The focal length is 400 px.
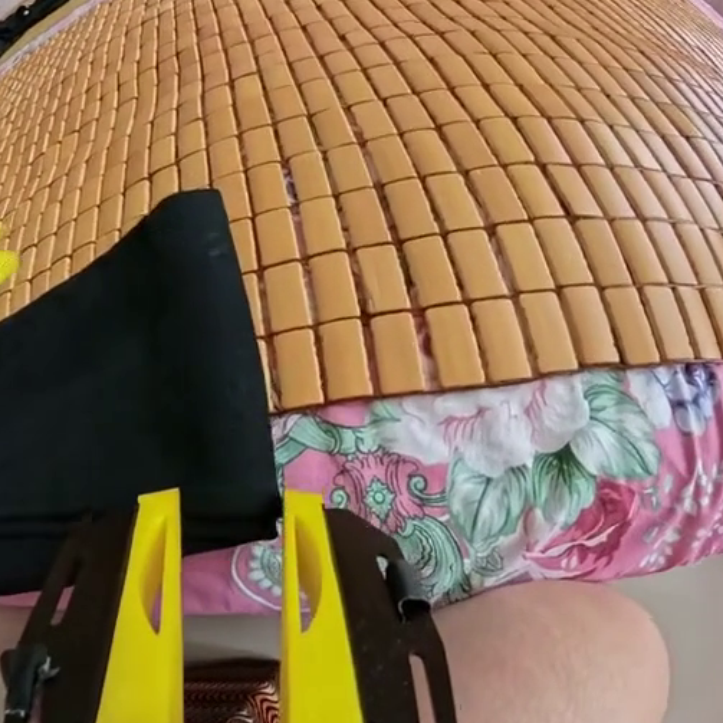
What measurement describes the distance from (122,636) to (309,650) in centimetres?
3.7

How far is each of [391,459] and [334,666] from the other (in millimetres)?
118

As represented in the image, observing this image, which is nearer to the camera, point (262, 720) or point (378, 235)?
point (378, 235)

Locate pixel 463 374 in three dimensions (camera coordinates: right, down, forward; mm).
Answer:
(45, 4, 181)

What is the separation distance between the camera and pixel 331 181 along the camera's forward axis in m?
0.23

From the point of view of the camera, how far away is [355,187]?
0.22 meters

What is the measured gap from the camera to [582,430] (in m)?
0.17

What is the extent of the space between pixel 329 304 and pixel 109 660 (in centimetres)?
17.4

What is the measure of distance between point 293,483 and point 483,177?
0.624 feet

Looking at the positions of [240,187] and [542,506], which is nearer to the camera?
[542,506]

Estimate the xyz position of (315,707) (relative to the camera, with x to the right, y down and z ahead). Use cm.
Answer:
(-0.4, 5.5, 5.0)

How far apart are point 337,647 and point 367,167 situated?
23.3 centimetres

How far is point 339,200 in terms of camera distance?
22.2 cm

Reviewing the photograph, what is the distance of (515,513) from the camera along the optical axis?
0.546 feet

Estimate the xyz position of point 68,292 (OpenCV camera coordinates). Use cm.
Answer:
(-17.8, -5.7, 21.4)

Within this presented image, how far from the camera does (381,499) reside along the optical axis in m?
0.17

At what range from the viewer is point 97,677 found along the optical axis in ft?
0.14

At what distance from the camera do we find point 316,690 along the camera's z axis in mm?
53

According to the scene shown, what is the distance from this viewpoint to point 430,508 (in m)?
0.17

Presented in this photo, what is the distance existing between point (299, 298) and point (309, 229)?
0.140 feet
